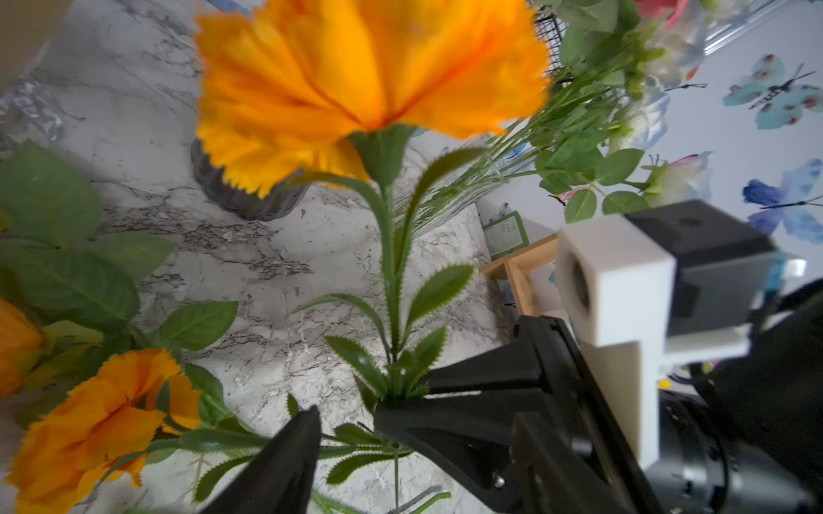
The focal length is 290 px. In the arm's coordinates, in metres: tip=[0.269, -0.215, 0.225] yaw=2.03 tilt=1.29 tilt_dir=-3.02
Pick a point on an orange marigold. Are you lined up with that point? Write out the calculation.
Orange marigold: pixel (104, 425)
Going straight down, the gripper lands at: (192, 467)
Error right in the picture: about -0.064 m
Error up in the picture: about 0.006 m
Picture right, in the arm's axes = (cos(yaw), sin(yaw)) = (cos(2.03), sin(2.03)) = (-0.443, 0.896)
Picture up, in the arm's axes = (-sin(yaw), cos(yaw)) = (-0.896, -0.443)
Move = error right * picture right + error up * picture up = -0.064 * (-0.443, 0.896) + 0.006 * (-0.896, -0.443) = (0.023, -0.060) m
Target = tip + move = (0.269, -0.215) + (0.023, -0.060) = (0.292, -0.275) m
Distance to move = sqrt(0.023^2 + (-0.060)^2) = 0.064 m
Lined up (within 0.02 m)? 0.064 >= 0.02, so no
